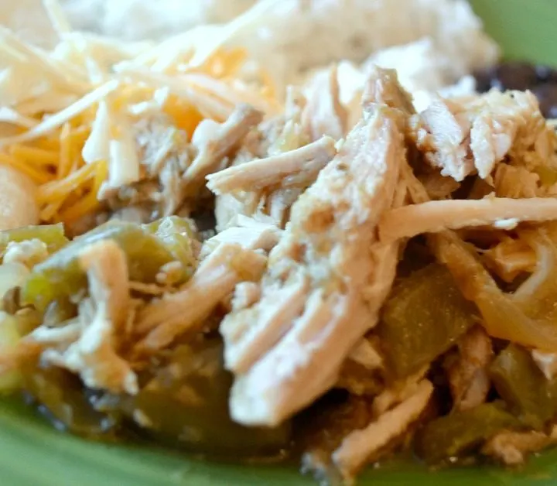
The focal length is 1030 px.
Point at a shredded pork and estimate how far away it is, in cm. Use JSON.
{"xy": [313, 280], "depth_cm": 15.1}
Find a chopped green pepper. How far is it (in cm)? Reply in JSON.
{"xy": [199, 407], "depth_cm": 14.9}
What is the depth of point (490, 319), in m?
0.162
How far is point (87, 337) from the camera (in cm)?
14.6
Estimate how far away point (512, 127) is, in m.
0.175
